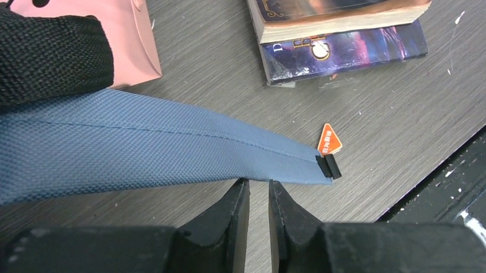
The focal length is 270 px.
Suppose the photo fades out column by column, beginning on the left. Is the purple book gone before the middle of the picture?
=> no
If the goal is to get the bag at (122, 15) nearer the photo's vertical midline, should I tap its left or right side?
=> left
